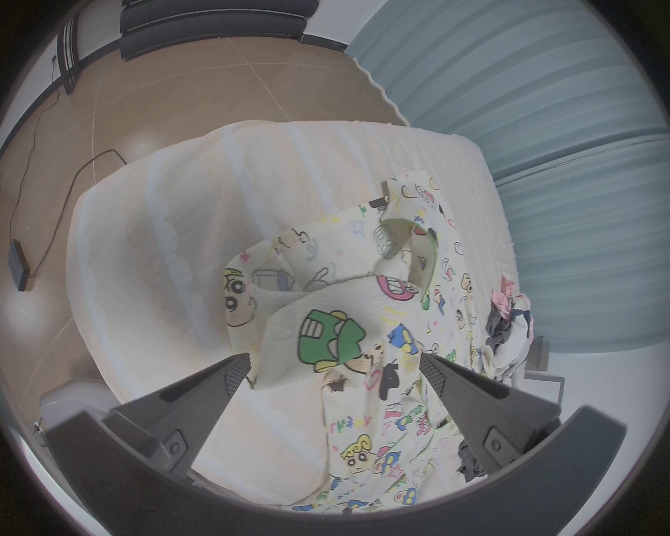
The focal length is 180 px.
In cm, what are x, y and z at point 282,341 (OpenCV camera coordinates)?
(-3.3, 4.7, 10.9)

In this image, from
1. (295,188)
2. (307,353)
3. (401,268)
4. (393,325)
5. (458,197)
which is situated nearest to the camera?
(307,353)

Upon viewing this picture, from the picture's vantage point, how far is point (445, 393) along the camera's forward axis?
6.6 centimetres

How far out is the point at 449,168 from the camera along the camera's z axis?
40.1cm

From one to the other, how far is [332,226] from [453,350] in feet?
0.982

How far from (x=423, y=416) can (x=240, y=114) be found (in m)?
1.062

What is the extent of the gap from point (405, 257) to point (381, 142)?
0.209m

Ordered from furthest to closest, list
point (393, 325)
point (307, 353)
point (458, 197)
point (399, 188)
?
point (458, 197) > point (399, 188) > point (393, 325) > point (307, 353)

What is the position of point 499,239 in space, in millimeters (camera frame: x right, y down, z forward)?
(700, -118, 594)

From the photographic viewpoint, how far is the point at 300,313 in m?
0.124

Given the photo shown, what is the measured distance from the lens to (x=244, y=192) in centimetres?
13.4

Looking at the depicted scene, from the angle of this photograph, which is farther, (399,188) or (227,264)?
(399,188)

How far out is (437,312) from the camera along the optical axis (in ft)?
0.827

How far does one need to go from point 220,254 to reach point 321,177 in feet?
0.427

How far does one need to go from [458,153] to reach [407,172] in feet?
1.455

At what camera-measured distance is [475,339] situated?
30.8 centimetres

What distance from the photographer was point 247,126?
0.158m

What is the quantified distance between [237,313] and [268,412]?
9.0 cm

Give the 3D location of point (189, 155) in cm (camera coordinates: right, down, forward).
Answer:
(-13.2, -10.2, 12.0)

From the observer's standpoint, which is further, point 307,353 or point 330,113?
point 330,113

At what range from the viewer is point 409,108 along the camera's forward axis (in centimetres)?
107.3

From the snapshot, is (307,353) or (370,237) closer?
(307,353)

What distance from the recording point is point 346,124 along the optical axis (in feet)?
0.768
